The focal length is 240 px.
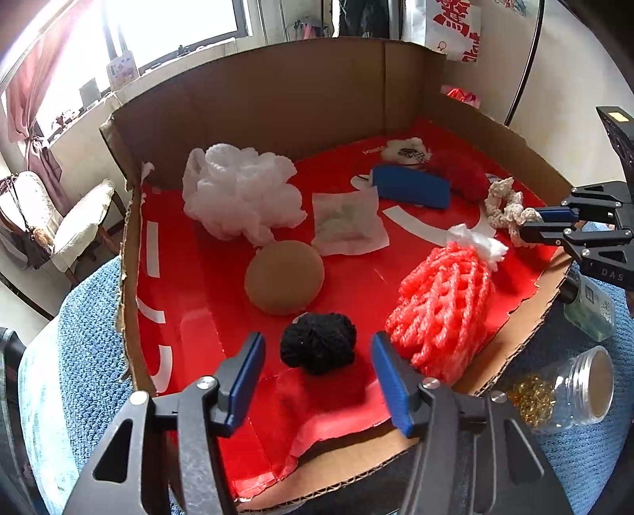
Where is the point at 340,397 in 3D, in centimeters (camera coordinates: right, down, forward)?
(1.2, 6.9, 12.4)

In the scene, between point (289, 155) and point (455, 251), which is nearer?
point (455, 251)

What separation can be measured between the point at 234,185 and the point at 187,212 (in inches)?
1.83

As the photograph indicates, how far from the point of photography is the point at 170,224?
0.17m

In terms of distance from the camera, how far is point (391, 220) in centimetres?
19.5

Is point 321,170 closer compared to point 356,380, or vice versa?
point 356,380

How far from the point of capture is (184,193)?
0.491 ft

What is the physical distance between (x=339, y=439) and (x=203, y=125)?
0.26m

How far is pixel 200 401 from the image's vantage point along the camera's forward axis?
6.5cm

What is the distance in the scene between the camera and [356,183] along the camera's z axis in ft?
0.74

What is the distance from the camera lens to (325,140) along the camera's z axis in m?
0.25

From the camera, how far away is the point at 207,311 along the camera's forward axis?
0.14 metres

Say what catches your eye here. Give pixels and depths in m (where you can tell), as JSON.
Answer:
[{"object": "white mesh puff", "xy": [238, 194]}, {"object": "tan round sponge", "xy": [283, 277], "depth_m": 0.163}, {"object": "red net sponge", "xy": [440, 309]}, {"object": "cardboard box", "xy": [277, 91], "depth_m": 0.179}, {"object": "blue cloth", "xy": [412, 186], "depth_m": 0.203}, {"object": "white wipe", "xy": [347, 224], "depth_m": 0.182}]

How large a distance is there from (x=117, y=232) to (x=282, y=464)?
80.15 inches

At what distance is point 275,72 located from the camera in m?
0.16

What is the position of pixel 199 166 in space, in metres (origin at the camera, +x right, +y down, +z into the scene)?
(-0.081, -0.074, 0.140)

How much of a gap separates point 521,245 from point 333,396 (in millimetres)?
200
